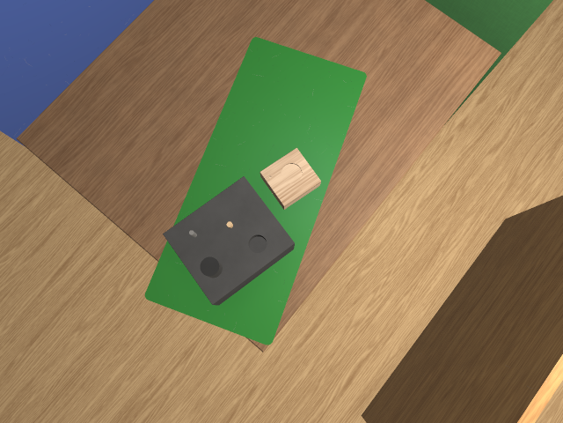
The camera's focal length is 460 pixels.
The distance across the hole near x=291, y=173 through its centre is 3.9 cm.
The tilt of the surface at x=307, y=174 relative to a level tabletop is 0°.
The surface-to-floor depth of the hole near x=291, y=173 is 0.4 cm.
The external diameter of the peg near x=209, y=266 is 3.0 cm.
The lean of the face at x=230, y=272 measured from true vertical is 90°.
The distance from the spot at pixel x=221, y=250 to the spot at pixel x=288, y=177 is 18.6 cm.
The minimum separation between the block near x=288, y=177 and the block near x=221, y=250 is 3.0 cm.
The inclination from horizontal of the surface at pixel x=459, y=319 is 90°.
